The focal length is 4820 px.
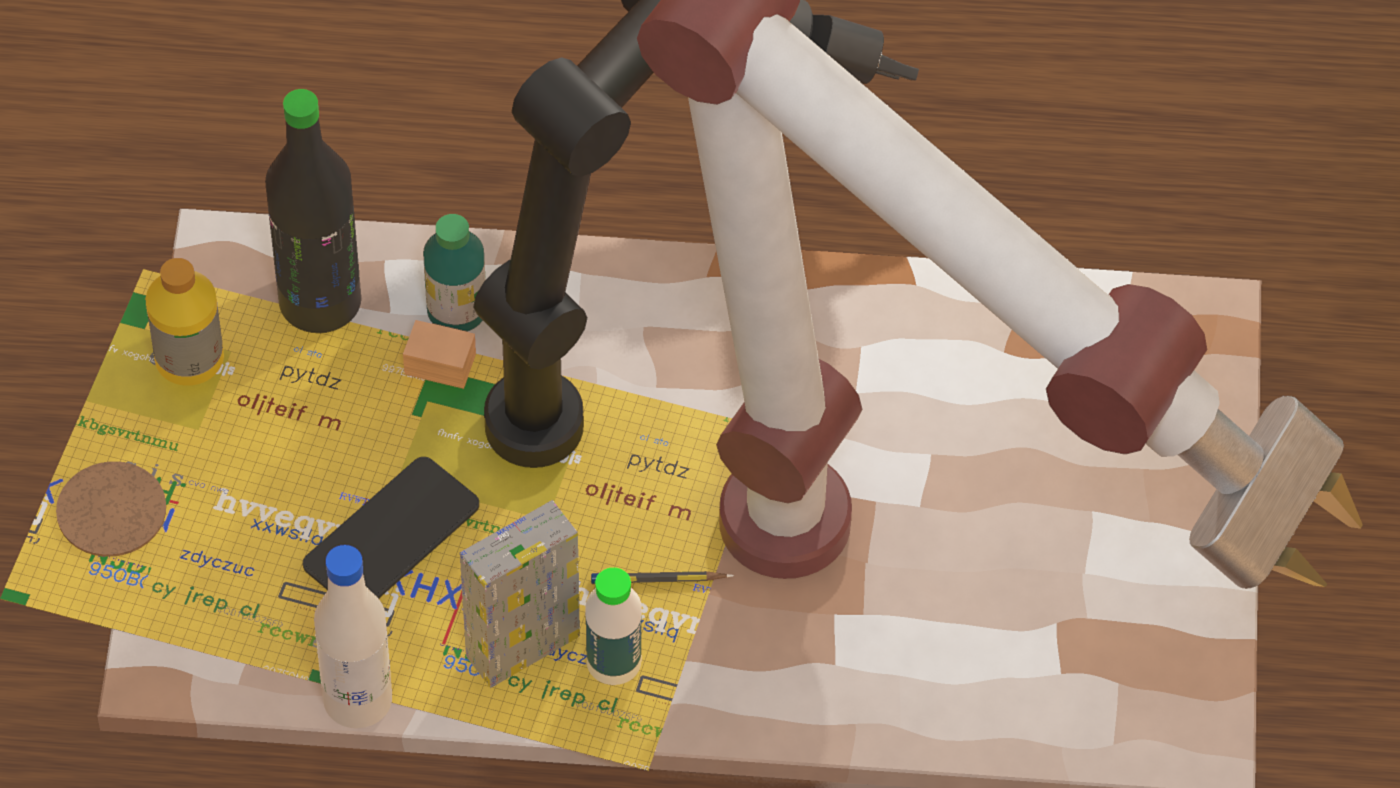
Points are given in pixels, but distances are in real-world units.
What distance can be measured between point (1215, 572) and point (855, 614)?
32.2 centimetres

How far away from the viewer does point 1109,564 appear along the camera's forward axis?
4.265 metres

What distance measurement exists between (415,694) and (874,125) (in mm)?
775

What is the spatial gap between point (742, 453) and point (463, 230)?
0.360 m

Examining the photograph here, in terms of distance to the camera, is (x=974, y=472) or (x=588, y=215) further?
(x=588, y=215)

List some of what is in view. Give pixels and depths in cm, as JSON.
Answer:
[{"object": "bottle", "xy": [312, 224], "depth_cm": 424.5}]

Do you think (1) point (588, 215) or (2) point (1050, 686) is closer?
(2) point (1050, 686)

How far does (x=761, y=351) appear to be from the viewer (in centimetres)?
401.2

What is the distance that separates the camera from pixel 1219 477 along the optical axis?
12.305 feet

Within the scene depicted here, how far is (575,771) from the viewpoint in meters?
4.826

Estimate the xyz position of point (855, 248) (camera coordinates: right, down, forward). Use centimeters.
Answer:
(16.7, -15.6, 517.7)

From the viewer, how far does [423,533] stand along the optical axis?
4.264 m

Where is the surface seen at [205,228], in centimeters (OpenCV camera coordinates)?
(-45.7, -15.3, 445.2)

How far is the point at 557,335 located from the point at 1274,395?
117.5 cm

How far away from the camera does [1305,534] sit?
4.987 metres

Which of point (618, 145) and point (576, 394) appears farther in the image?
point (576, 394)

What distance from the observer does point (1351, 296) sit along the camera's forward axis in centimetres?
515.0

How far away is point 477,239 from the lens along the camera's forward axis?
4331mm
